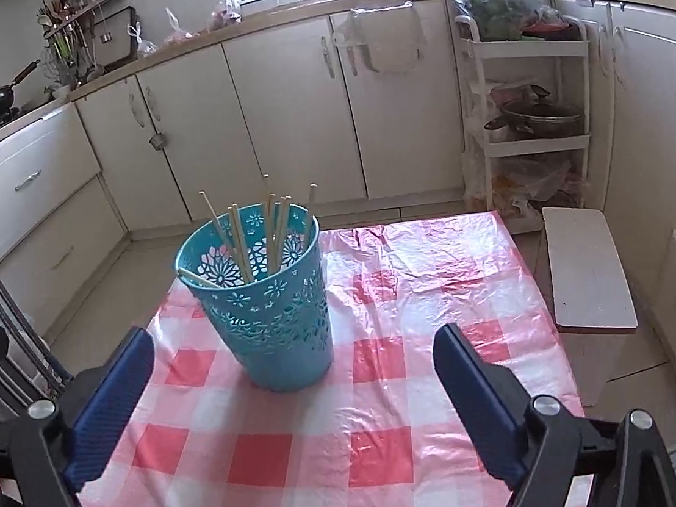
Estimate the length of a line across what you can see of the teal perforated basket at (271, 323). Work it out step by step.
True size ≈ 10.6 cm
Edge pixels: (201, 306), (324, 291)
Apparent size = sqrt((324 - 201)^2 + (306 - 291)^2) = 124 px
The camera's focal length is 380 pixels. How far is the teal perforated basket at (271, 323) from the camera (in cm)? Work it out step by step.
Depth = focal length * true size / apparent size = 380 * 10.6 / 124 = 32.5 cm
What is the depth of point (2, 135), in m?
0.98
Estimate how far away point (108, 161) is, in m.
1.46
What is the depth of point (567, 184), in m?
0.95
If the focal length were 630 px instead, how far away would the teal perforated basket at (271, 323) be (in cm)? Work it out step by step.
Depth = focal length * true size / apparent size = 630 * 10.6 / 124 = 53.9 cm
